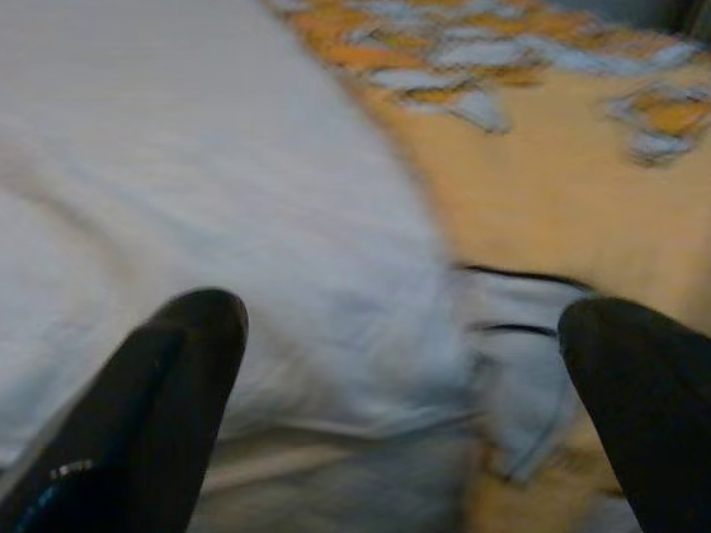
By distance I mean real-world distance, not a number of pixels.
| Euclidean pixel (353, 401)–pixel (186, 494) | 9.7 inches. |
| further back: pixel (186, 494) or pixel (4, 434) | Pixel (4, 434). |
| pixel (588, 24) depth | 41.5 inches. |
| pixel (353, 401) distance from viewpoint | 12.5 inches. |
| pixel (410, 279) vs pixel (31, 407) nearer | Pixel (31, 407). |
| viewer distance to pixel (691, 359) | 2.8 inches. |
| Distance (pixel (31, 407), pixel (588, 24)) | 45.8 inches. |
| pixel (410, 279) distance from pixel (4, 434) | 9.9 inches. |
